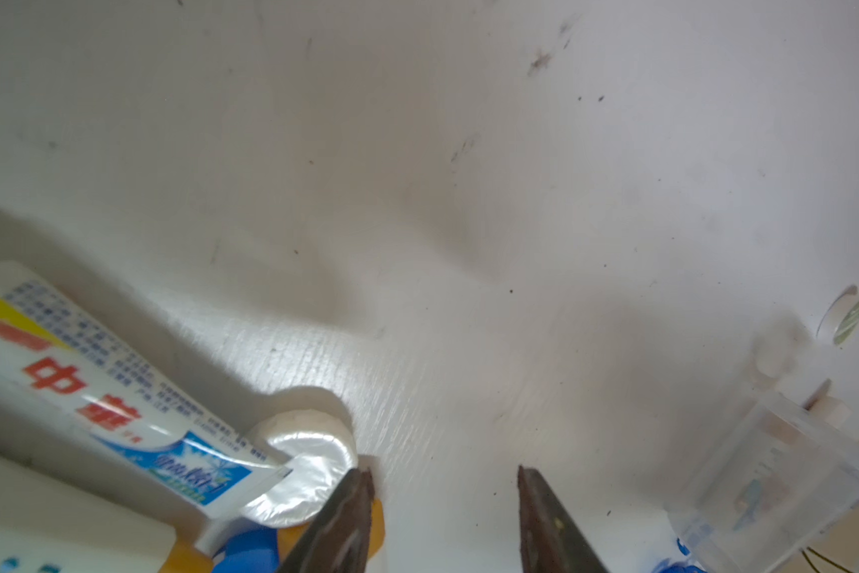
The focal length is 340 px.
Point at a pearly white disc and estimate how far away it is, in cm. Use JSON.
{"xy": [304, 464], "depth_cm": 12.6}
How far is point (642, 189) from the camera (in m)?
0.155
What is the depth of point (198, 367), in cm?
10.9
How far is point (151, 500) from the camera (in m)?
0.121
